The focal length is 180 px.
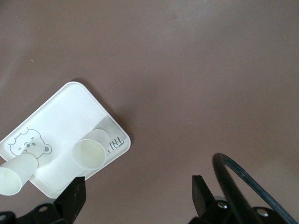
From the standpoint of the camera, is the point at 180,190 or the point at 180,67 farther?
the point at 180,190

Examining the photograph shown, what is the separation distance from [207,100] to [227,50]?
0.395 ft

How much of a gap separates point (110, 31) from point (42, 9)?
0.15 m

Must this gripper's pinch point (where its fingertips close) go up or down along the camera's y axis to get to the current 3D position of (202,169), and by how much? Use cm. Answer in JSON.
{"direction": "down", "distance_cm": 9.4}

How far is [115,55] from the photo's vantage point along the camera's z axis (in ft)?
1.33

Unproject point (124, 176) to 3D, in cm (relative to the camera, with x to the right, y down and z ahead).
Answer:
(-7.4, 17.8, 50.2)

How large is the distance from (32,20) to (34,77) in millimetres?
123

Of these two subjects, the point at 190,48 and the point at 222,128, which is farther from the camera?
the point at 222,128

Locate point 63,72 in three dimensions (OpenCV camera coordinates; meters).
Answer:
(-0.202, -0.093, 0.417)

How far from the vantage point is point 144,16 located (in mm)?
380

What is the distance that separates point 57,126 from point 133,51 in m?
0.27

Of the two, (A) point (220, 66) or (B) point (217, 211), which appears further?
(A) point (220, 66)

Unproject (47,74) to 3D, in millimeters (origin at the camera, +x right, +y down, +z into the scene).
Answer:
(-241, -90, 419)

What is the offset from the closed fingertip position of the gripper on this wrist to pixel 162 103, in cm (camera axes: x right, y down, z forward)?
(4.0, -8.1, 27.3)

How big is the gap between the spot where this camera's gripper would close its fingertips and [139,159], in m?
0.33

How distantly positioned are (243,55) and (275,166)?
1.032ft

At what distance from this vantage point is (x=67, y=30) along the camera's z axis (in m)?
0.39

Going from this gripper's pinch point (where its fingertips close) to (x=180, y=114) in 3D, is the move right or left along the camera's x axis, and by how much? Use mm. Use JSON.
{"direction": "right", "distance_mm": 84}

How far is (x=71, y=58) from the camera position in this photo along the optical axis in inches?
16.06

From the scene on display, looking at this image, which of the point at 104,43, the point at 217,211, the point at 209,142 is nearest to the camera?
the point at 217,211

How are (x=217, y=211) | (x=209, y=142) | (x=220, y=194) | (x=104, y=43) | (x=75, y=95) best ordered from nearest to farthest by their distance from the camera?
1. (x=217, y=211)
2. (x=104, y=43)
3. (x=75, y=95)
4. (x=209, y=142)
5. (x=220, y=194)

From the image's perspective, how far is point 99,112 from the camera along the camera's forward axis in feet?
1.45

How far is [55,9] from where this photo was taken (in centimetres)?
37.7

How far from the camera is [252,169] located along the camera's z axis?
0.49 meters

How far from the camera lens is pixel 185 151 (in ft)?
1.56

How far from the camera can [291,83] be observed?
418 mm

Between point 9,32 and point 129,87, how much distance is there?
28.6 centimetres
